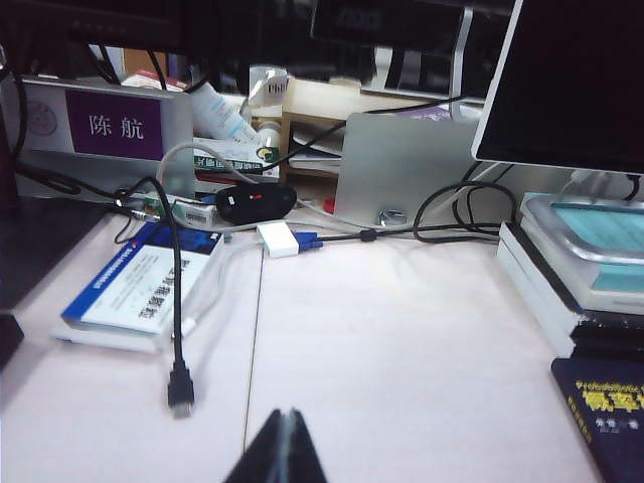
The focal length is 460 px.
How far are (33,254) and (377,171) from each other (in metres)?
0.422

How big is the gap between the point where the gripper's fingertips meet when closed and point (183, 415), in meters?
0.303

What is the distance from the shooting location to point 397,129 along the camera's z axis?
59.8 cm

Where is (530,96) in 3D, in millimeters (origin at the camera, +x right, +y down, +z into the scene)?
(185, -135, 424)

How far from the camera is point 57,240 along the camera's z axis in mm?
519

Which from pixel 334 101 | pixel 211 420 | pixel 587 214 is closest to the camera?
pixel 211 420

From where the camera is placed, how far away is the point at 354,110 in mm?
690

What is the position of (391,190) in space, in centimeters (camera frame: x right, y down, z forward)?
(8.7, -7.4, 64.5)

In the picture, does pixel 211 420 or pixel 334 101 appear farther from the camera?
pixel 334 101

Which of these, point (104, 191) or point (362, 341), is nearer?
point (362, 341)

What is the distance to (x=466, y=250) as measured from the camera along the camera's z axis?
2.111ft

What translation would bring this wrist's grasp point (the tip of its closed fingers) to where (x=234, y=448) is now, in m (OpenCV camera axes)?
(-0.063, 0.117, 0.251)

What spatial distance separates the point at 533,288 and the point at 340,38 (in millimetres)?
448

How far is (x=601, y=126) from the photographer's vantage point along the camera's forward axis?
0.447 m

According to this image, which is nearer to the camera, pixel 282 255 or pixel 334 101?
pixel 282 255

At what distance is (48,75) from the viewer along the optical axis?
55.0 centimetres

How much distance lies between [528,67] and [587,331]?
0.266m

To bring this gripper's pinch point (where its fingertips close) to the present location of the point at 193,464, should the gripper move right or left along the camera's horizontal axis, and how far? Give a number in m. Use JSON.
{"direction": "left", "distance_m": 0.089}

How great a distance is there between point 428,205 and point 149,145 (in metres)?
0.381

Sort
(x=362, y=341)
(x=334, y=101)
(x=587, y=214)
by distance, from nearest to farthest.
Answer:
(x=362, y=341)
(x=587, y=214)
(x=334, y=101)

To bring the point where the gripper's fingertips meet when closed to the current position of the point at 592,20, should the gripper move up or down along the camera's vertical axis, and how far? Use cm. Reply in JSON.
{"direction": "up", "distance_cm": 22.9}

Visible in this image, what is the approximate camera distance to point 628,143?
1.510ft

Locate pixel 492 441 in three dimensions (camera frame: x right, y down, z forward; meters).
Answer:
(0.134, 0.165, 0.381)

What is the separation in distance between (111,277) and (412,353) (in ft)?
1.019

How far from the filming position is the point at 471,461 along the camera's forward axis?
363 millimetres

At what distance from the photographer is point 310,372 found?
16.47 inches

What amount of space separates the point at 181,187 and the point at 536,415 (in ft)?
1.615
